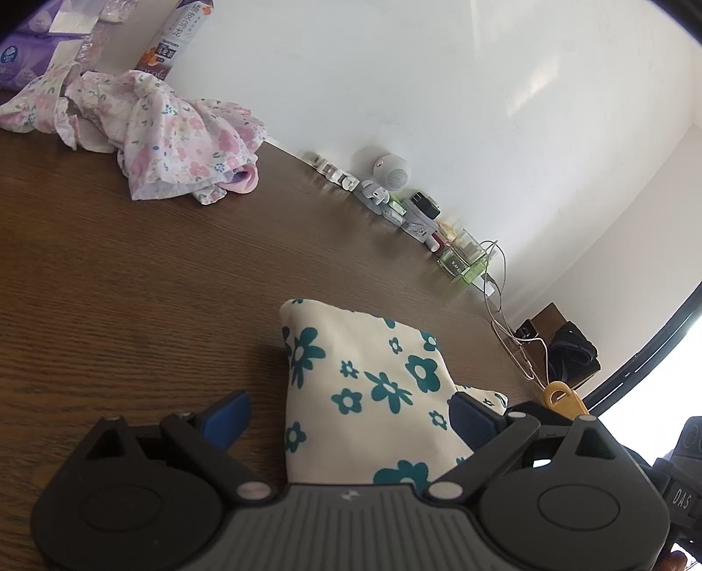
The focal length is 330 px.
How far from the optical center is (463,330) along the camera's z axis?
1.756ft

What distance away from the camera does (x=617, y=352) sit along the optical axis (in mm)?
1223

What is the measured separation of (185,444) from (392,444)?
9.8 centimetres

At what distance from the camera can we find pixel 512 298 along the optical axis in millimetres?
1437

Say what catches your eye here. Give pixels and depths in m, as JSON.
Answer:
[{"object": "crumpled pink floral garment", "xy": [175, 136], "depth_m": 0.221}, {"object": "brown wooden table", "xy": [131, 281], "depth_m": 0.157}]

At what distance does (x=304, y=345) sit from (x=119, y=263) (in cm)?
12.3

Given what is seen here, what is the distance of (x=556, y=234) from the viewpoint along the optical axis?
116.6 cm

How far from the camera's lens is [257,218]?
0.313 meters

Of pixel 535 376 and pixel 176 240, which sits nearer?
pixel 176 240

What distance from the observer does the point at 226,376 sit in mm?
166

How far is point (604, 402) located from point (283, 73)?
1839 mm

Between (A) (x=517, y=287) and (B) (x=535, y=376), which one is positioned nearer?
(B) (x=535, y=376)

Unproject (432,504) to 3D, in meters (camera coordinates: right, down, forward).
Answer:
(0.016, 0.036, 0.055)

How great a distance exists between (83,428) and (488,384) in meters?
0.471

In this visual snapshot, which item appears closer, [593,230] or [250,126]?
[250,126]

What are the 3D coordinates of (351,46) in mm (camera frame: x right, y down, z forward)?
(1, -503, 453)

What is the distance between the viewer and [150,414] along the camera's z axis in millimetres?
120

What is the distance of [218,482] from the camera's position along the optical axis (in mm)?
61
